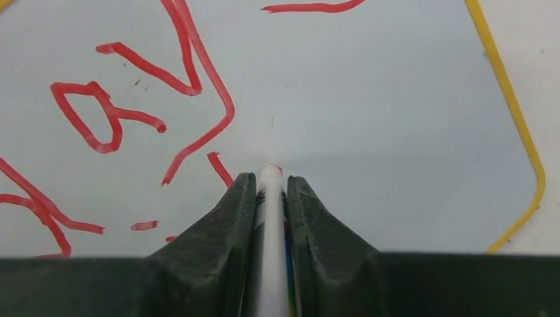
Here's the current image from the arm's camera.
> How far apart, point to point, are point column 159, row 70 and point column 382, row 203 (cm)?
13.0 cm
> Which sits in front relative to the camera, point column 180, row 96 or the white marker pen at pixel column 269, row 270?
The white marker pen at pixel column 269, row 270
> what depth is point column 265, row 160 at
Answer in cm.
18.7 cm
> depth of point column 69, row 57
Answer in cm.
14.3 cm
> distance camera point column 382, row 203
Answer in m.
0.223 m
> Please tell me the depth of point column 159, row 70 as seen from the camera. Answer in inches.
6.1 in
